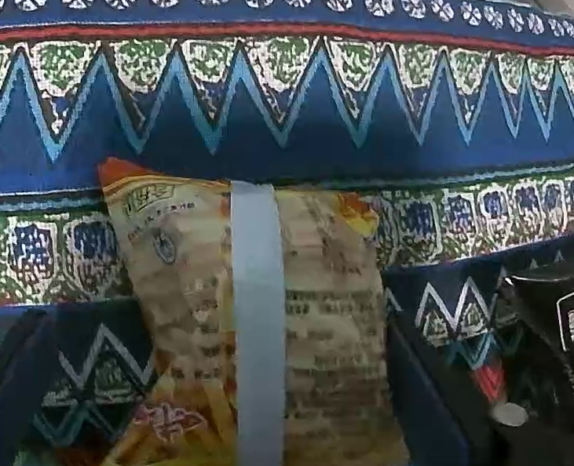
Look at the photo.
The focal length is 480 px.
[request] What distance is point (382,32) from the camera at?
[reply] 15.3 centimeters
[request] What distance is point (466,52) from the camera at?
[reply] 16.5 centimeters
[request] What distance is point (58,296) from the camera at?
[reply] 12.1 centimeters
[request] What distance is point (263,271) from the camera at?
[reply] 9.7 centimeters
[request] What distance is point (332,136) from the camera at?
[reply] 15.2 centimeters
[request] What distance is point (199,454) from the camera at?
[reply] 9.4 centimeters
